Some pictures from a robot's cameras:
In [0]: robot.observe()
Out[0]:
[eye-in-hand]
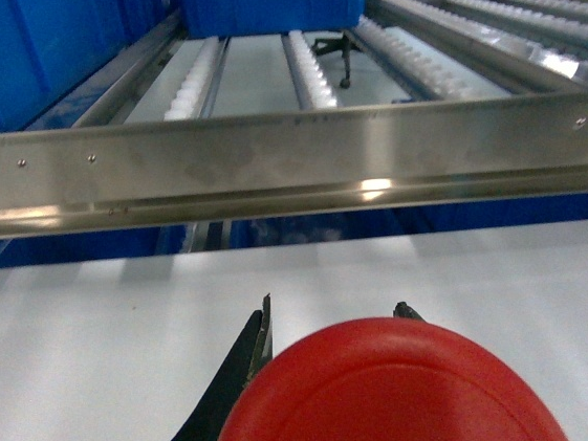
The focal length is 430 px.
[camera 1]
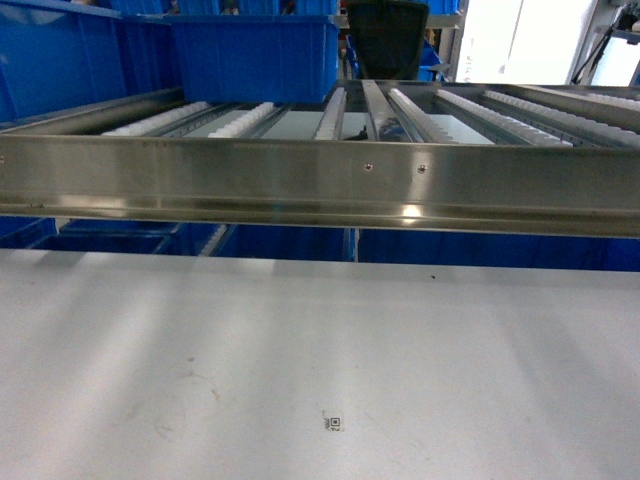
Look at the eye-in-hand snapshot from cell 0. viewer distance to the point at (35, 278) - 44.4 cm
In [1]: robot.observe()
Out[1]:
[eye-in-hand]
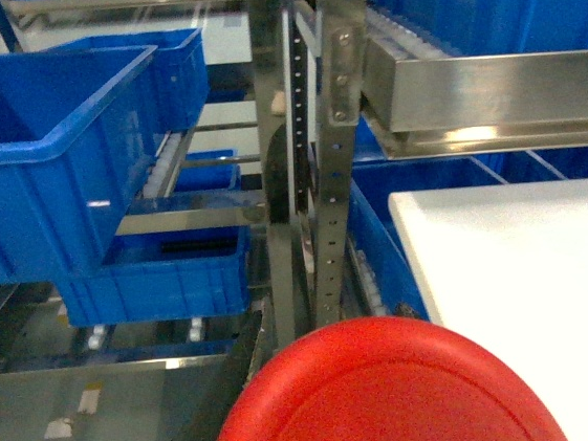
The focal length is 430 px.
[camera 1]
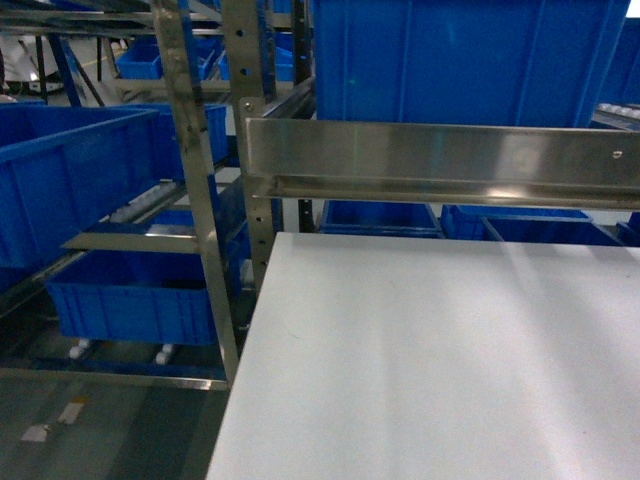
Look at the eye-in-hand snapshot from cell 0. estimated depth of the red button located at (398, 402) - 6.1 cm
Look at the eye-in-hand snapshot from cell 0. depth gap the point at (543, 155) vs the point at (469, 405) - 31.2 cm
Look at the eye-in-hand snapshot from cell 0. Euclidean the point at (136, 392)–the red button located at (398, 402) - 34.1 cm
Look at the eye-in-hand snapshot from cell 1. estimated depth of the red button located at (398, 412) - 6.9 cm
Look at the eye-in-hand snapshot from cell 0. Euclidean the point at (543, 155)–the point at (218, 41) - 61.9 cm
